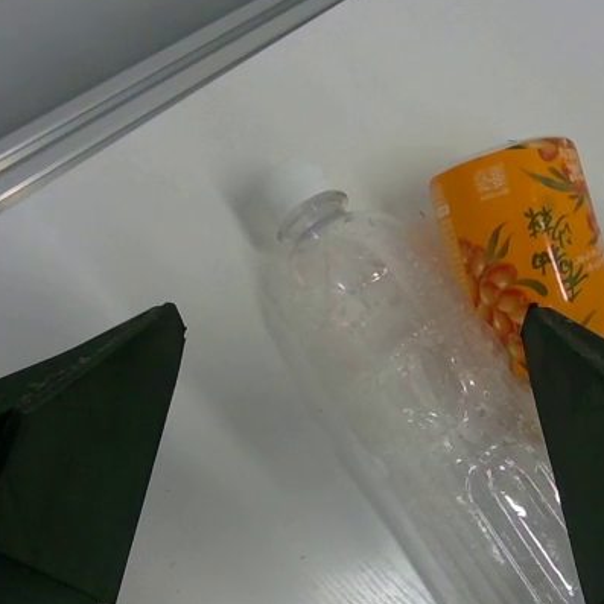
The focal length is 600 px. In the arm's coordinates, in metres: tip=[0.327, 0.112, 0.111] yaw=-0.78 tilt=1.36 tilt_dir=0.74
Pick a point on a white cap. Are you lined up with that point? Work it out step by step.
White cap: pixel (295, 178)
Going straight down, the gripper lands at: (292, 410)
Gap right in the image ≈ -0.010 m
Gap up in the image ≈ 0.080 m
Image right, in the arm's axes = (cos(yaw), sin(yaw)) = (cos(-0.78), sin(-0.78)) = (0.711, -0.703)
Image up, in the arm's axes = (-sin(yaw), cos(yaw)) = (0.703, 0.711)
Move = gap right × image right + gap up × image up = -0.010 × (0.711, -0.703) + 0.080 × (0.703, 0.711) = (0.049, 0.064) m
Target = tip + move = (0.327, 0.112) + (0.049, 0.064) = (0.376, 0.176) m
Length of the move = √(0.049² + 0.064²) = 0.081 m
Lined up (within 0.02 m)? 0.081 ≥ 0.02, so no
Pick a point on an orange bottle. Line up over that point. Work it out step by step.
Orange bottle: pixel (514, 215)
Going straight down, the gripper lands at: (292, 410)
Gap right in the image ≈ 0.070 m
Gap up in the image ≈ 0.061 m
Image right, in the arm's axes = (cos(yaw), sin(yaw)) = (cos(-0.78), sin(-0.78)) = (0.711, -0.703)
Image up, in the arm's axes = (-sin(yaw), cos(yaw)) = (0.703, 0.711)
Move = gap right × image right + gap up × image up = 0.070 × (0.711, -0.703) + 0.061 × (0.703, 0.711) = (0.093, -0.006) m
Target = tip + move = (0.327, 0.112) + (0.093, -0.006) = (0.420, 0.106) m
Length of the move = √(0.093² + (-0.006)²) = 0.093 m
Lined up before moving (within 0.02 m)? 0.093 ≥ 0.02, so no
